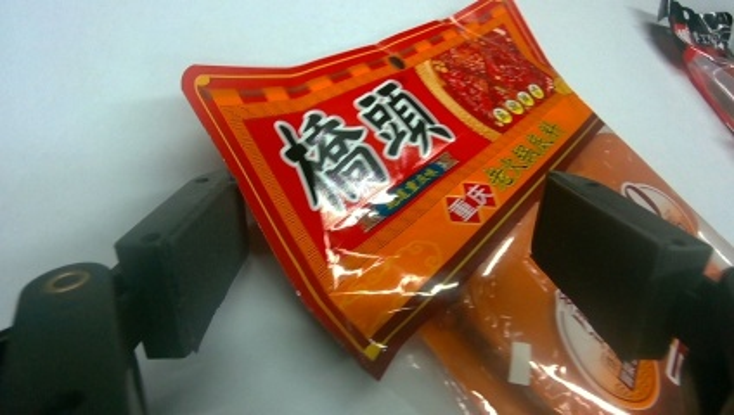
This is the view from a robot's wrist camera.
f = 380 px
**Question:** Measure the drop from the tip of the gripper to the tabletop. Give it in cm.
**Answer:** 1.5cm

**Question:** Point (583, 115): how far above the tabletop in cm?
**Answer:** 1.6cm

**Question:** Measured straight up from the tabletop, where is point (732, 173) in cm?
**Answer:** 0.0cm

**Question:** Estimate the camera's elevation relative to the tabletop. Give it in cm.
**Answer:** 9.8cm

